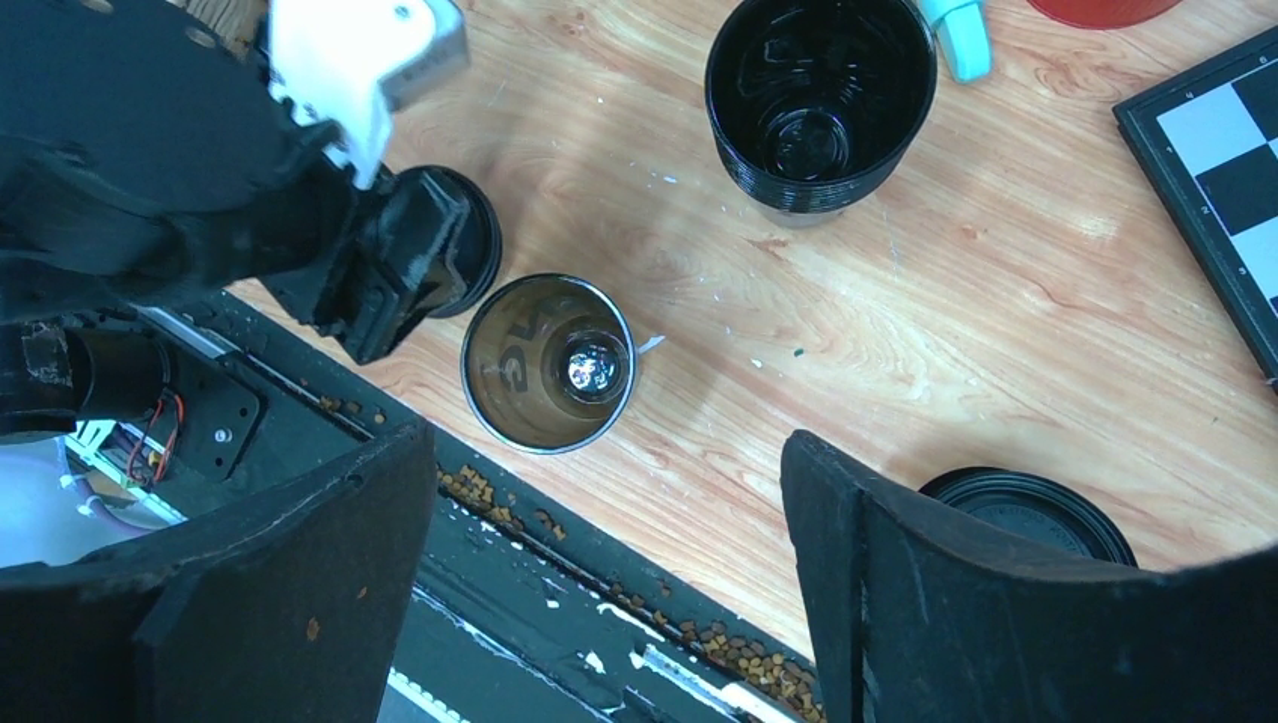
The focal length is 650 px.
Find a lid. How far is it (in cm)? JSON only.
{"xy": [1013, 500], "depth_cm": 30.3}
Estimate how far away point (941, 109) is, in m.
0.373
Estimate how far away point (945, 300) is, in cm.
36.9
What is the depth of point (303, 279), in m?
0.277
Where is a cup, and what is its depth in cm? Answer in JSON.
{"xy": [547, 347], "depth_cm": 37.9}
